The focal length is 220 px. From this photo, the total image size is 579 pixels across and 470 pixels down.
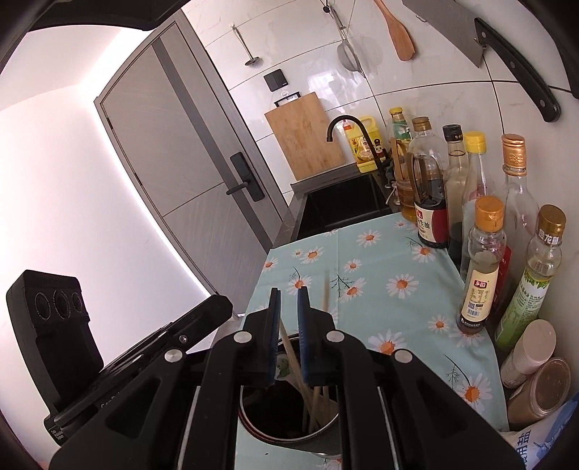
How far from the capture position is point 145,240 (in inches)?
52.46

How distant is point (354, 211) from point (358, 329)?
29.53 inches

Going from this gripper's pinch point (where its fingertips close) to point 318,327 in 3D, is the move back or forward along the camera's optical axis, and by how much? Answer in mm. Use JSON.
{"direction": "back", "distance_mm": 39}

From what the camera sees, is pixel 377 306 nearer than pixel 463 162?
No

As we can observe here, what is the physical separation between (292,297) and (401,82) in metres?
0.610

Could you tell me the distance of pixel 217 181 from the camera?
3.856ft

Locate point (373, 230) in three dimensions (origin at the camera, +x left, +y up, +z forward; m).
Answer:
(-0.226, 0.025, 0.547)

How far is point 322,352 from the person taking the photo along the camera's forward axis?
2.98 inches

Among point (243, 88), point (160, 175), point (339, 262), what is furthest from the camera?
point (160, 175)

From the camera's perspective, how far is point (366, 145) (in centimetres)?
84.3

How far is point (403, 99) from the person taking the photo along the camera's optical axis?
0.469m

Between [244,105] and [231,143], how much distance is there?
21.0 centimetres

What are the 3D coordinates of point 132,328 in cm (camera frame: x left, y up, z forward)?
(97.2, -56.0, 107.3)

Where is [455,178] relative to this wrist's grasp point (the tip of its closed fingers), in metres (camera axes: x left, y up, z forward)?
(-0.257, 0.131, 0.130)

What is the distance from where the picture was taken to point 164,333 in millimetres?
108

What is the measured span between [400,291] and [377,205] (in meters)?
0.693

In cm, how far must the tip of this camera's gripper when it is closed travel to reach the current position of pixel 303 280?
39.1

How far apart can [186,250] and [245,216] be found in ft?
1.951

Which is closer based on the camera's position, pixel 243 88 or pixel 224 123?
pixel 243 88

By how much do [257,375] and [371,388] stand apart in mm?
38

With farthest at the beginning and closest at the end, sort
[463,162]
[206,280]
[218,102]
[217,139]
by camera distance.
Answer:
[206,280]
[217,139]
[218,102]
[463,162]

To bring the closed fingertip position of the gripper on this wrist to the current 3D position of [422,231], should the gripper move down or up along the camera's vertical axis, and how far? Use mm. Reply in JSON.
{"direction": "up", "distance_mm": 55}

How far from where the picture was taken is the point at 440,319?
270 mm

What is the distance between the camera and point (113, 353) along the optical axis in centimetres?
88.7

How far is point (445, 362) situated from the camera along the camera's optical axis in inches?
8.34

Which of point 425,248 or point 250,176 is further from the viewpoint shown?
point 250,176

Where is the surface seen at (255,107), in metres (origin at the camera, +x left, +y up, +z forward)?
(0.148, 0.617, 0.899)
